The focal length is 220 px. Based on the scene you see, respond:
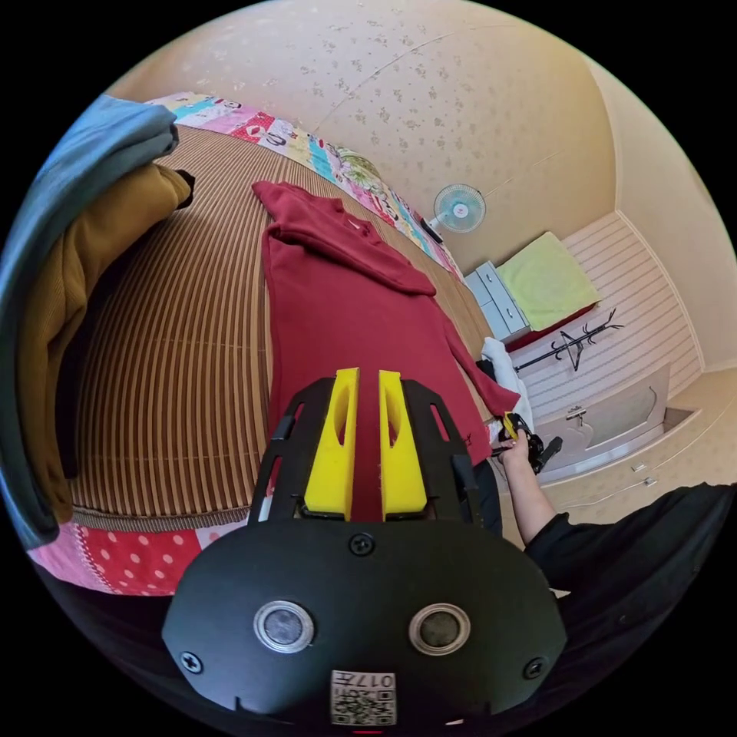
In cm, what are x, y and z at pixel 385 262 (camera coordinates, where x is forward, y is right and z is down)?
(55.6, 4.0, -31.8)

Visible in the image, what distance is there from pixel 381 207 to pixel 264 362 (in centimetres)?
117.2

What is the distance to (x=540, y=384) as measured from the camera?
7.692ft

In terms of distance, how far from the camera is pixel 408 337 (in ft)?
1.549

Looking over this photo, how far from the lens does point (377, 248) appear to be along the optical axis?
0.548 m

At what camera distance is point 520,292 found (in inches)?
87.75

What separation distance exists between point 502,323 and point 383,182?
1961mm

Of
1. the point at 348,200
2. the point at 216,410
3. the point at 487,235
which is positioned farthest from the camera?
the point at 487,235

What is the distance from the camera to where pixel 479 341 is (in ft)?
3.330

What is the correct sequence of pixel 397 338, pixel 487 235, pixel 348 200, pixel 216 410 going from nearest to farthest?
pixel 216 410 → pixel 397 338 → pixel 348 200 → pixel 487 235

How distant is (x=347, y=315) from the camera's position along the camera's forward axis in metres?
0.351

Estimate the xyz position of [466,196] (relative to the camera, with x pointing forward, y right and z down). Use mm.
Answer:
(1233, 736, -1395)

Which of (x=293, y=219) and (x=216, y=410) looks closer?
(x=216, y=410)

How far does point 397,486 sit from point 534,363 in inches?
122.93

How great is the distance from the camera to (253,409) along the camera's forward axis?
195 mm

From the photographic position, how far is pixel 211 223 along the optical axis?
0.227m

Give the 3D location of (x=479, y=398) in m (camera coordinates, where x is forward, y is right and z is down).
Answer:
(0.667, 0.360, 0.073)

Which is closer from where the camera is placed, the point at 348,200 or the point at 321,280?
the point at 321,280

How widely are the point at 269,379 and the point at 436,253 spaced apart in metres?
1.436

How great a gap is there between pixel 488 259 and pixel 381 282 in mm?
2800

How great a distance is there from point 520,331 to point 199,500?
285.7 cm

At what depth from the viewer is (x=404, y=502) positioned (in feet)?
0.206

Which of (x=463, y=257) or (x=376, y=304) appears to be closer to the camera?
(x=376, y=304)
